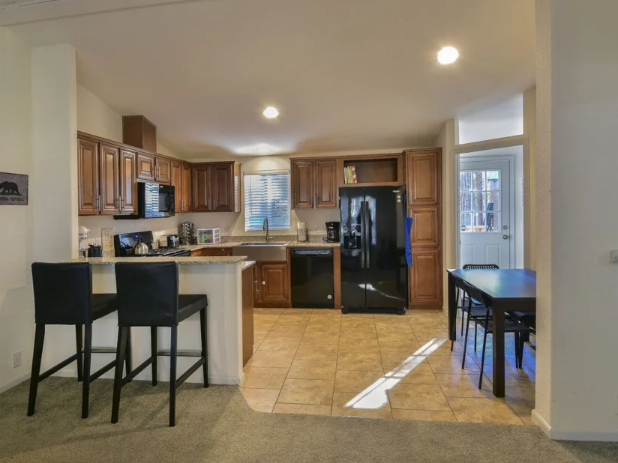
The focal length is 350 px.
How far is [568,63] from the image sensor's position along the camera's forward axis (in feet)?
6.23

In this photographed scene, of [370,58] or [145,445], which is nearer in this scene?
[145,445]

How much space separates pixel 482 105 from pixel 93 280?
4160 millimetres

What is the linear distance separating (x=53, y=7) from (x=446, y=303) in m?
4.81

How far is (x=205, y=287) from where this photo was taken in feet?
8.82

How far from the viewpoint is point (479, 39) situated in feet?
9.16

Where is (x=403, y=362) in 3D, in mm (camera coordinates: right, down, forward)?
(811, 1127, 3022)

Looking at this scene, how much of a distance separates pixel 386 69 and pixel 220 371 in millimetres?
2955

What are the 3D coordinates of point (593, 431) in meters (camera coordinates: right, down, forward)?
(1.57, 1.11, 1.94)

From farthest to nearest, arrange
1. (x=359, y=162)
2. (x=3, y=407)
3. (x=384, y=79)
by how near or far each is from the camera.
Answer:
(x=359, y=162)
(x=384, y=79)
(x=3, y=407)

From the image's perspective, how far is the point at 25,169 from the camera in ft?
8.97

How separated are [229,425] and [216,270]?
3.48 ft

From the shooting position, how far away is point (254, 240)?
5512 millimetres

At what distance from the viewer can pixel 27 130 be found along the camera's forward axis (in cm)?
276

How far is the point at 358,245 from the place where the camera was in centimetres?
459

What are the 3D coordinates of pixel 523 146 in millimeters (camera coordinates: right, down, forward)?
(2235, -885, 3626)

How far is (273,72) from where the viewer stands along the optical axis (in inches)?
129

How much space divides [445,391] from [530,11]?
2820 millimetres

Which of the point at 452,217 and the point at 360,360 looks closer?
the point at 360,360

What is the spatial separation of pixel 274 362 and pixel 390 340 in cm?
124

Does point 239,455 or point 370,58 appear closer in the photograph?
point 239,455

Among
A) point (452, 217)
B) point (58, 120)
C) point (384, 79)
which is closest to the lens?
point (58, 120)

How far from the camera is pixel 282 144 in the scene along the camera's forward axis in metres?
4.99
